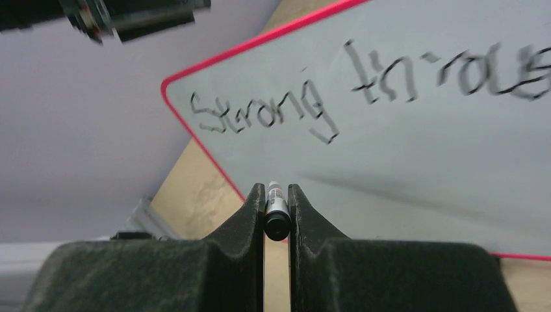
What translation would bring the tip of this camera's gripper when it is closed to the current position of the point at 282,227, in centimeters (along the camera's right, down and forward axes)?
(0.3, 0.0, -3.8)

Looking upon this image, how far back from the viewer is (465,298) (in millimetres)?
31

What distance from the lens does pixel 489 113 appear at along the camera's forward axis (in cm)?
19.1

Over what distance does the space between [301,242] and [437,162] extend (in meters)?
0.202

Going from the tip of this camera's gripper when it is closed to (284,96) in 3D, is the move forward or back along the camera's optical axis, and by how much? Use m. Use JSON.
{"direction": "forward", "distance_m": 0.101}

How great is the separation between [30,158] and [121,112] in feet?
0.620

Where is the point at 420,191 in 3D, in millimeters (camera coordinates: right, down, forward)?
(129, 29, 260)

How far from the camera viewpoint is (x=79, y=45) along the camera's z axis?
550 millimetres

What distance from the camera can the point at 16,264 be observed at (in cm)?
33.8

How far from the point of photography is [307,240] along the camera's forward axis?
76 millimetres

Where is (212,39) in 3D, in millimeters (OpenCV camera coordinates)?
(-178, -313, 732)

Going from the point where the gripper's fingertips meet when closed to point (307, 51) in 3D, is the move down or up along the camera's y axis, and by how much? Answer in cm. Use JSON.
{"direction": "up", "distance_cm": 10.8}

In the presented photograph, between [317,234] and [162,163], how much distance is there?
722 mm

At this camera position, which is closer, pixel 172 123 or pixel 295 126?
pixel 295 126

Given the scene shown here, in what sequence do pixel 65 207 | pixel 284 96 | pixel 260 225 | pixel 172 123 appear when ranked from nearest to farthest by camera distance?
1. pixel 260 225
2. pixel 284 96
3. pixel 65 207
4. pixel 172 123

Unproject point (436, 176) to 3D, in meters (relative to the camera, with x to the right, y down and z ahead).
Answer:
(0.135, 0.014, 0.242)

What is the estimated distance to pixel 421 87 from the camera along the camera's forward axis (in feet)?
0.652

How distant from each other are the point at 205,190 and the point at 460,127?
50.8 centimetres

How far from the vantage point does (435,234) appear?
29.0 cm

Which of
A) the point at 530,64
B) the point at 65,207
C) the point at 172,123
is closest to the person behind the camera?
the point at 530,64

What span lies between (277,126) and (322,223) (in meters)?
0.193

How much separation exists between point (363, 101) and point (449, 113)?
62 mm

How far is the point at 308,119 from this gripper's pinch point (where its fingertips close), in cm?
12.8

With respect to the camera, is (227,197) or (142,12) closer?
(142,12)

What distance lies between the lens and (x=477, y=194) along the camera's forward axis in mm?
238

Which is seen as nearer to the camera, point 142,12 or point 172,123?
point 142,12

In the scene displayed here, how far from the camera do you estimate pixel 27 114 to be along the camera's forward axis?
52.5 cm
